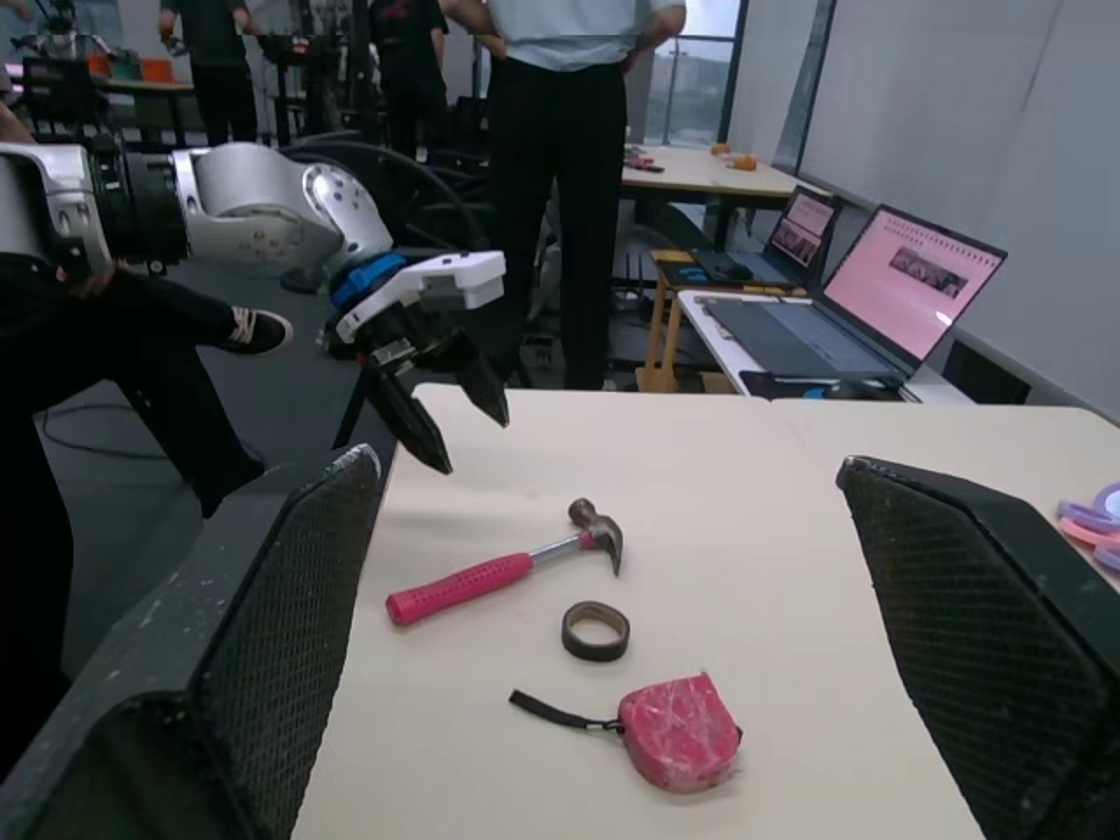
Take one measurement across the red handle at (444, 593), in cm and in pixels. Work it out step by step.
Physical span ~ 10.0 cm
Edge pixels: (388, 613), (532, 564)
Span in the image = sqrt((532 - 388)**2 + (613 - 564)**2) = 152 px
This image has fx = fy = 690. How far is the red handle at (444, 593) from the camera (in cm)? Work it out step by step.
Distance = focal length * physical span / span in the image = 690 * 10.0 / 152 = 45.4 cm
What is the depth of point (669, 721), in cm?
35.3
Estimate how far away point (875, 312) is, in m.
1.168
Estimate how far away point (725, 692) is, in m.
0.397
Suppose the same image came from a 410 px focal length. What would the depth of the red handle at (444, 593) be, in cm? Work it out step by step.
Distance = focal length * physical span / span in the image = 410 * 10.0 / 152 = 27.0 cm
